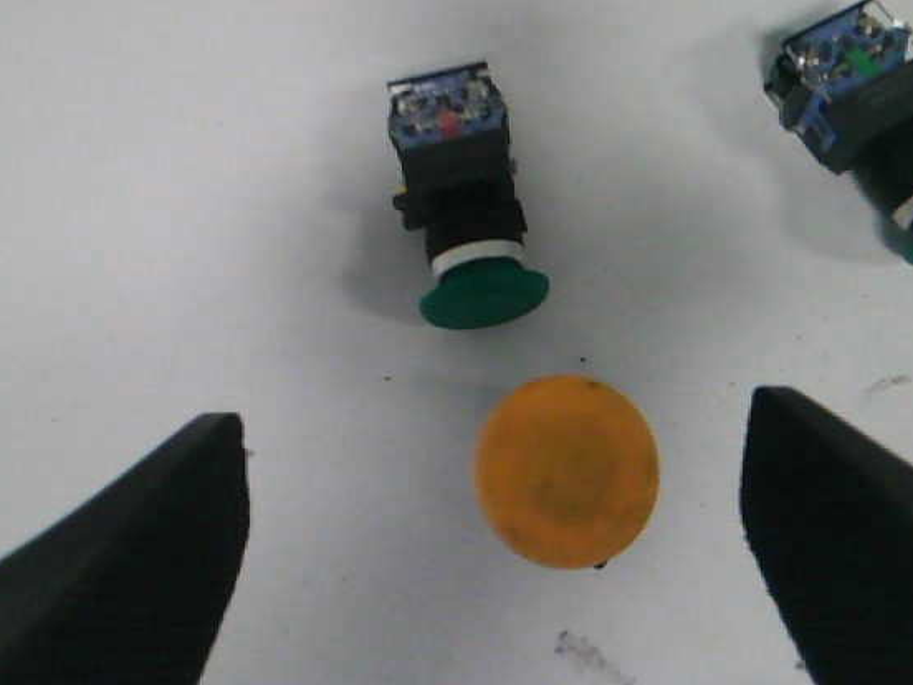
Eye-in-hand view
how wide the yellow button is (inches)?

1.5 inches or so.

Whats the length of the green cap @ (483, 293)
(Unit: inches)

I'd put the green cap @ (483, 293) at 1.5 inches.

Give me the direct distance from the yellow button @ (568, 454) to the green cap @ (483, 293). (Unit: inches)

About 2.8 inches apart.

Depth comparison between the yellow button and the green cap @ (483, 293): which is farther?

The green cap is the farther one.

